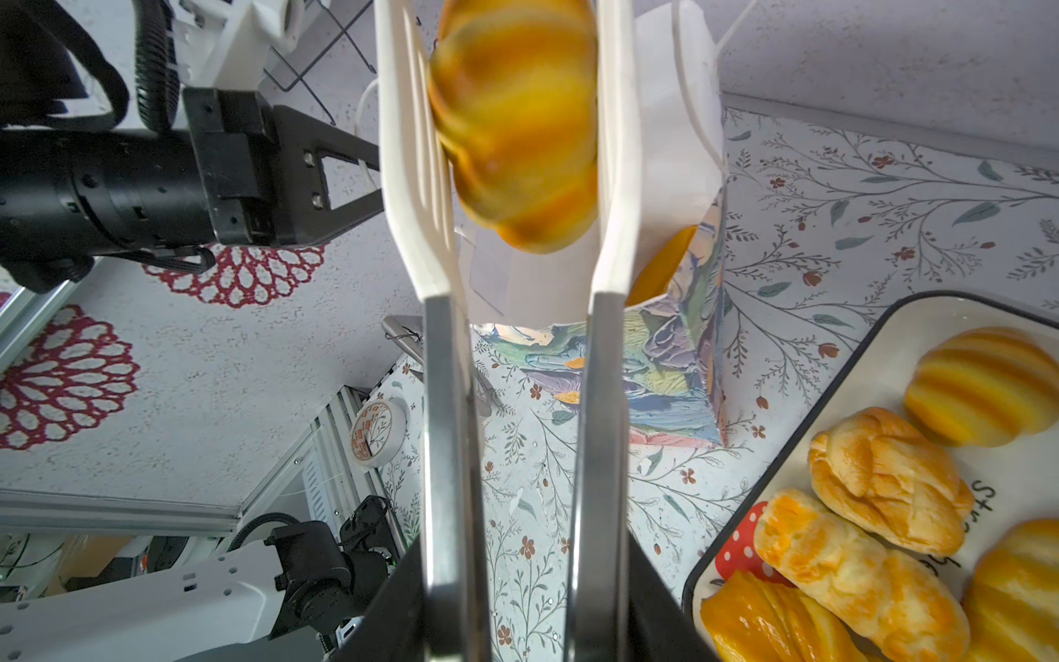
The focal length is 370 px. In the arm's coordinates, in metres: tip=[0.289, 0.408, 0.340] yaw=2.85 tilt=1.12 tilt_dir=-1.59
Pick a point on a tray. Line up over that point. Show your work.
Tray: pixel (928, 325)
Going straight down, the gripper lands at: (522, 533)
Offset right in the picture ≈ 0.227 m
Offset up in the picture ≈ 0.159 m
Picture right, in the arm's axes = (cos(yaw), sin(yaw)) = (cos(2.85), sin(2.85)) = (-0.958, 0.287)
Picture up, in the arm's axes = (-sin(yaw), cos(yaw)) = (-0.287, -0.958)
Move = offset right × picture right + offset up × picture up = 0.227 × (-0.958, 0.287) + 0.159 × (-0.287, -0.958) = (-0.263, -0.087) m
Target = tip + move = (0.289, 0.408) + (-0.263, -0.087) = (0.026, 0.321) m
Length of the move = √((-0.263)² + (-0.087)²) = 0.277 m
Lined up before moving (within 0.02 m)? 0.277 ≥ 0.02, so no
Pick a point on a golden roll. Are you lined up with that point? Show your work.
Golden roll: pixel (954, 391)
Going straight down, the gripper lands at: (522, 533)
Offset right in the picture ≈ 0.207 m
Offset up in the picture ≈ 0.098 m
Picture right, in the arm's axes = (cos(yaw), sin(yaw)) = (cos(2.85), sin(2.85)) = (-0.958, 0.287)
Picture up, in the arm's axes = (-sin(yaw), cos(yaw)) = (-0.287, -0.958)
Move = offset right × picture right + offset up × picture up = 0.207 × (-0.958, 0.287) + 0.098 × (-0.287, -0.958) = (-0.226, -0.034) m
Target = tip + move = (0.289, 0.408) + (-0.226, -0.034) = (0.063, 0.374) m
Length of the move = √((-0.226)² + (-0.034)²) = 0.229 m
Lined up (within 0.02 m)? 0.229 ≥ 0.02, so no
